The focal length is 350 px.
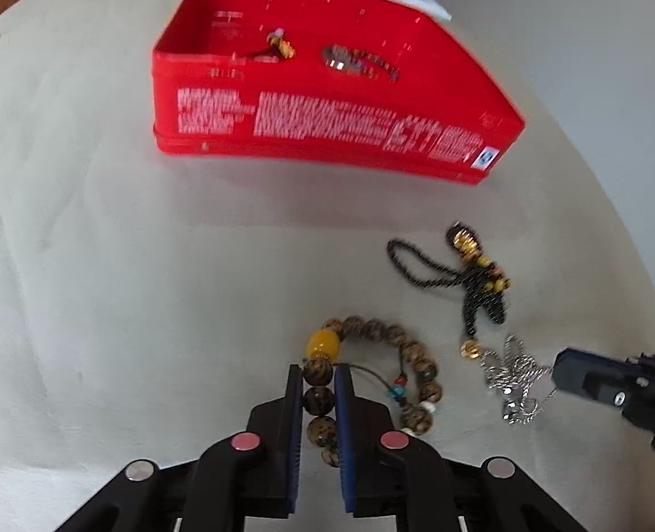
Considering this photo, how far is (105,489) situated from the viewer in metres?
0.052

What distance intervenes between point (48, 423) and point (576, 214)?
47.0 cm

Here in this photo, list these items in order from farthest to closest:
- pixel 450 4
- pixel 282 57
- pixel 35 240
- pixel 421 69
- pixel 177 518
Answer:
pixel 450 4 → pixel 421 69 → pixel 282 57 → pixel 35 240 → pixel 177 518

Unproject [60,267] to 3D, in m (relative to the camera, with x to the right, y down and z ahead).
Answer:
(-0.133, -0.001, 0.136)

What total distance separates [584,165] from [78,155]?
62.3cm

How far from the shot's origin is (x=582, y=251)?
279mm

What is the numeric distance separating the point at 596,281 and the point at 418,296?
8.94 inches

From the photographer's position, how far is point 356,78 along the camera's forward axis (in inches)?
6.51

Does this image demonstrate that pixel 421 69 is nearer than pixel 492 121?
No

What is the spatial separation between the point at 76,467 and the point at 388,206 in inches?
8.67

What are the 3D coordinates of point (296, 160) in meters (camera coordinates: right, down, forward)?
(-0.019, -0.068, 0.214)

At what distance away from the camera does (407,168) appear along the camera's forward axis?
234 millimetres

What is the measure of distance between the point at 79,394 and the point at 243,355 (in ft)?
0.254

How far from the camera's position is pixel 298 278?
0.172 metres

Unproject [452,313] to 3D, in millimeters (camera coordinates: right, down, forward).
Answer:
(72, 27, 189)

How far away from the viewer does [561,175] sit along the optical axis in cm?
35.2

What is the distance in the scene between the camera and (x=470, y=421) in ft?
0.518

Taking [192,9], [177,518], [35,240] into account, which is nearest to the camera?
[177,518]

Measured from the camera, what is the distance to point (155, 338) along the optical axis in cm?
13.6

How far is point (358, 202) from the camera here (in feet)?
0.689

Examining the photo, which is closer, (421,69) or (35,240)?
(35,240)

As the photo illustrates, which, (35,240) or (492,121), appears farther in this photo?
(492,121)

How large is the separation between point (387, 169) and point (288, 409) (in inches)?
7.30
